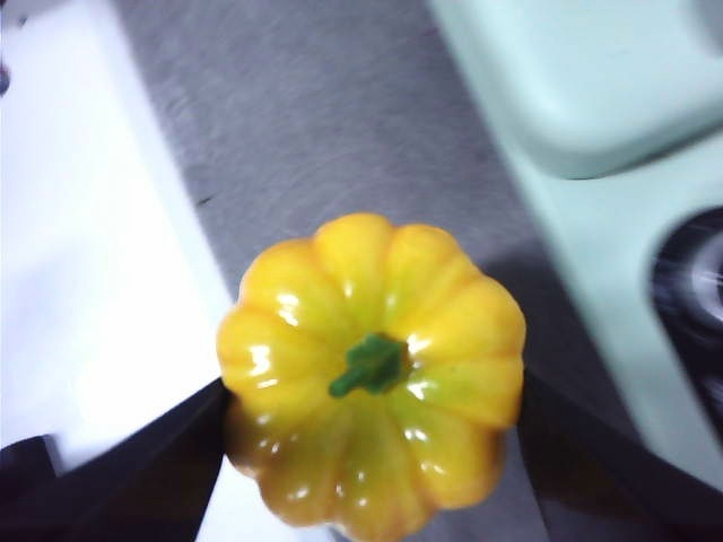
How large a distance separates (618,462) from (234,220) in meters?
0.226

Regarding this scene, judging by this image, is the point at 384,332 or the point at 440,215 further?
the point at 440,215

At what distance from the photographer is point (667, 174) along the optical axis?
0.573 feet

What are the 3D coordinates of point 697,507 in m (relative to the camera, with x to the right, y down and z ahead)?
(0.044, 0.032, 0.069)

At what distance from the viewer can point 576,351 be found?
0.230 metres

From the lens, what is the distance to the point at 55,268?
0.948ft

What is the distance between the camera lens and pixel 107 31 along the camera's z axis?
0.963ft

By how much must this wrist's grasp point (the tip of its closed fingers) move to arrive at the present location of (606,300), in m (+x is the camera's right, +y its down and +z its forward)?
(0.081, -0.019, 0.054)

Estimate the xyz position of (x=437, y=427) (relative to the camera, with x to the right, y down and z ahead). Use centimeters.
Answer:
(1.4, 3.2, 10.4)

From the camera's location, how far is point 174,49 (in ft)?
0.930

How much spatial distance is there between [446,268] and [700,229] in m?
0.100

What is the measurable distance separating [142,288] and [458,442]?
22.5cm

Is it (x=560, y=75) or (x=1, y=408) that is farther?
(x=1, y=408)

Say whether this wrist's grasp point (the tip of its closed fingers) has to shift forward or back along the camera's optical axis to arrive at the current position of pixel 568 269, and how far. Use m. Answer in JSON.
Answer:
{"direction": "forward", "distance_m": 0.060}

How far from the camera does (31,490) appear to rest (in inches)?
10.99

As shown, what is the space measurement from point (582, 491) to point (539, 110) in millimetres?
113

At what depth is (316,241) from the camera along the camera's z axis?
0.123m

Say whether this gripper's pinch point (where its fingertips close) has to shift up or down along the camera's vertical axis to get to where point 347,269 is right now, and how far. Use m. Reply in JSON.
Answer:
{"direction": "up", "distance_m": 0.030}

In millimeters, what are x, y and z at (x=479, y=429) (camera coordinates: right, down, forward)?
(22, 33, 105)

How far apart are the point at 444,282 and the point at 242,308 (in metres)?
0.047

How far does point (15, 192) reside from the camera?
29.8 centimetres

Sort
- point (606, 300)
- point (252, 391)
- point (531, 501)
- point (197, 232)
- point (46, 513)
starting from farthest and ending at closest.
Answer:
point (197, 232) > point (531, 501) > point (606, 300) > point (252, 391) > point (46, 513)

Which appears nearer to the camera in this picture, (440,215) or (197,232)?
(440,215)

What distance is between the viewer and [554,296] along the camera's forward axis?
0.234 meters

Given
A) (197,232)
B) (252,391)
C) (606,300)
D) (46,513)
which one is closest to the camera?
(46,513)

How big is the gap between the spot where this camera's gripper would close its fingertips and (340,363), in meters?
0.018

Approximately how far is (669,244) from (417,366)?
0.111 m
